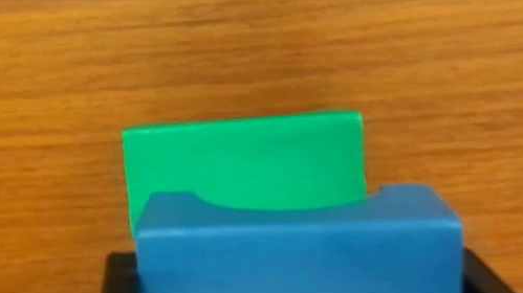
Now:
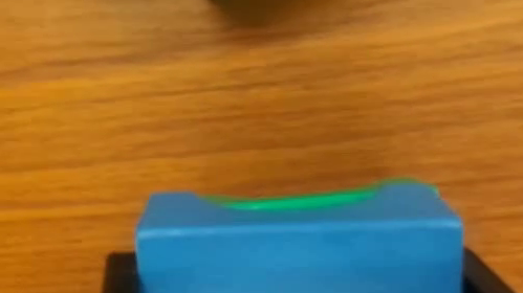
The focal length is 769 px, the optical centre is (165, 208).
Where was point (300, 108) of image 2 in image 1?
[245, 45]
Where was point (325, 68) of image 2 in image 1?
[270, 7]
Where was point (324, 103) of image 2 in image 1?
[268, 40]
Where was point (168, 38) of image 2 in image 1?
out of view
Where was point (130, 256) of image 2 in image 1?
on the gripper
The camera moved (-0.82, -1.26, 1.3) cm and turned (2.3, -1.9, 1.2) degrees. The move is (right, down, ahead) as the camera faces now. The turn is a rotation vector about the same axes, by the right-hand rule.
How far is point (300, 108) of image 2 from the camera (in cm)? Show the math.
Same point in image 1: (245, 45)
Lens distortion: small
With the camera's turn undone = (245, 45) rotated by (-2.3, 1.9, -1.2) degrees = (267, 75)
Parallax in x = 267 − 300 = -33 px
Pixels from centre = 267 − 165 = 102 px
Depth = (focal length × move right − pixels from centre × move ahead) ÷ parallax = (769 × (-0.82) − 102 × 1.3) ÷ (-33) = (-630.58 − 132.6) ÷ (-33) = -763.18 ÷ (-33) = 23.1 cm
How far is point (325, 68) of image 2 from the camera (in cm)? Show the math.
Same point in image 1: (270, 7)
Lens distortion: small
With the camera's turn undone = (270, 7) rotated by (-2.3, 1.9, -1.2) degrees = (291, 36)
Parallax in x = 291 − 325 = -34 px
Pixels from centre = 291 − 165 = 126 px
Depth = (focal length × move right − pixels from centre × move ahead) ÷ parallax = (769 × (-0.82) − 126 × 1.3) ÷ (-34) = (-630.58 − 163.8) ÷ (-34) = -794.38 ÷ (-34) = 23.4 cm
